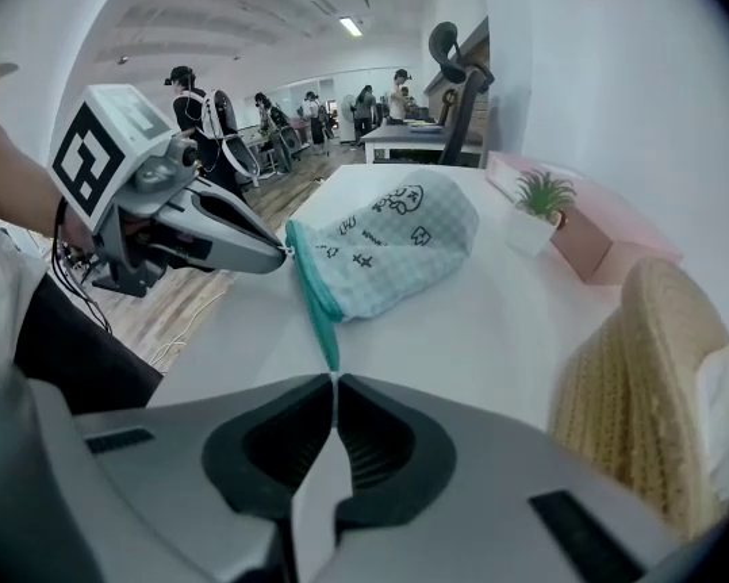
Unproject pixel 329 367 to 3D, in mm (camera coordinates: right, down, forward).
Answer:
(-24, 53, 135)

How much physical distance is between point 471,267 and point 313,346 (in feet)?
0.54

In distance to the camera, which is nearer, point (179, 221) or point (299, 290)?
point (179, 221)

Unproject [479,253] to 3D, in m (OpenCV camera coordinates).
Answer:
(0.126, -0.039, 0.207)

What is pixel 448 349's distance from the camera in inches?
5.41

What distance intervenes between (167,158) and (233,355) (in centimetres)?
16.4

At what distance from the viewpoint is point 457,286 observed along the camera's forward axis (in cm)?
17.6

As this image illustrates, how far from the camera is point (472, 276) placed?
0.603 feet

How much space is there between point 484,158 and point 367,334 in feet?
3.14

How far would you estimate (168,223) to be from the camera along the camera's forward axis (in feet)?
0.31

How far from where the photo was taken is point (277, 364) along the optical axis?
5.15 inches

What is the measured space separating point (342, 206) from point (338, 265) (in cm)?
18.2

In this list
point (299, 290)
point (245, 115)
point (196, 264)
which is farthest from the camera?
point (245, 115)

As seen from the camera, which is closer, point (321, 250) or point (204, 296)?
point (321, 250)

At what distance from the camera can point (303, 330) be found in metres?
0.15

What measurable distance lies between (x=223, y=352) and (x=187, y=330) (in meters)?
1.41

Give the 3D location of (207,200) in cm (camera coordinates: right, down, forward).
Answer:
(-13.5, -7.8, 13.6)

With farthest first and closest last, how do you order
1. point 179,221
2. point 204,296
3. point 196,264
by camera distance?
point 204,296, point 196,264, point 179,221

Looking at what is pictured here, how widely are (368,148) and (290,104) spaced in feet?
15.91

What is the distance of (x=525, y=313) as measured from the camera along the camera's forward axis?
6.04 inches

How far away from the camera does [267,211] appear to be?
217.8 cm

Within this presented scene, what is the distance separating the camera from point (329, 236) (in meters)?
0.20

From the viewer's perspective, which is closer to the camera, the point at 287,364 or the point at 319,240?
the point at 287,364
